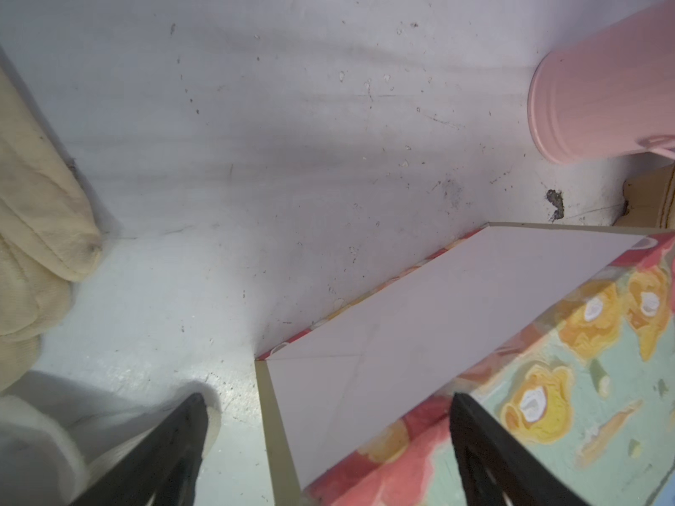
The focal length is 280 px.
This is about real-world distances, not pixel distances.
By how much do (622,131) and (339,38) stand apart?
200 mm

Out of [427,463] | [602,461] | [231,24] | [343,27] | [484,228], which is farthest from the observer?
[484,228]

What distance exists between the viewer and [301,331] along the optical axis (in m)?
0.19

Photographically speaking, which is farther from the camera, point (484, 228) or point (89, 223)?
point (484, 228)

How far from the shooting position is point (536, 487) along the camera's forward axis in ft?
0.20

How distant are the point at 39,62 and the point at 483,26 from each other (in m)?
0.28

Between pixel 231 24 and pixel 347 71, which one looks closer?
pixel 231 24

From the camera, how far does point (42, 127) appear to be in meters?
0.14

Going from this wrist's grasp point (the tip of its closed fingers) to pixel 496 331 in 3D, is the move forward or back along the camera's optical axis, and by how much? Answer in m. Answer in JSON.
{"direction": "forward", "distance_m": 0.034}

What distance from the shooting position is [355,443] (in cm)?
10.2

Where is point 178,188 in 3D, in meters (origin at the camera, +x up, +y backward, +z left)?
(0.034, -0.159, 0.090)

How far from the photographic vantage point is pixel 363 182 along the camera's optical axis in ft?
0.65

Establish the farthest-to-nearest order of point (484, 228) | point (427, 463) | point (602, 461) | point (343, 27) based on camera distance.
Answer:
point (484, 228) → point (343, 27) → point (602, 461) → point (427, 463)

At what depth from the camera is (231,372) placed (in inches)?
7.15

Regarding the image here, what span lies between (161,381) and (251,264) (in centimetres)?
8.2

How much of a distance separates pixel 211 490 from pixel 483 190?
284 mm

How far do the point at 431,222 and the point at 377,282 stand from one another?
0.06m

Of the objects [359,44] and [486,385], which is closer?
[486,385]

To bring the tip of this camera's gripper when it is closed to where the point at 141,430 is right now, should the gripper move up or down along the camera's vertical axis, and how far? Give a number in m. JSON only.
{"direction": "down", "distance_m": 0.047}

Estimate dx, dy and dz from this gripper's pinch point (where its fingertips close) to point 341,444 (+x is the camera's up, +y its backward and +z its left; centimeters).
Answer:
(-1.5, -0.9, -0.4)

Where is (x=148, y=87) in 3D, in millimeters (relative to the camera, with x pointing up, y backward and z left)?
(82, -148, 100)

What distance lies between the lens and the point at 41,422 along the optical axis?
0.14m

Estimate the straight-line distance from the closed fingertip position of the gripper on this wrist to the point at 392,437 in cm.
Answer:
2.4

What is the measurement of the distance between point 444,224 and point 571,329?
116 millimetres

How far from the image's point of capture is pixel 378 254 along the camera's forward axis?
0.683 ft

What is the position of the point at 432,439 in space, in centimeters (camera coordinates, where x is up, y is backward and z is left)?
(-5.9, -9.8, -3.2)

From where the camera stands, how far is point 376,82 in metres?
0.19
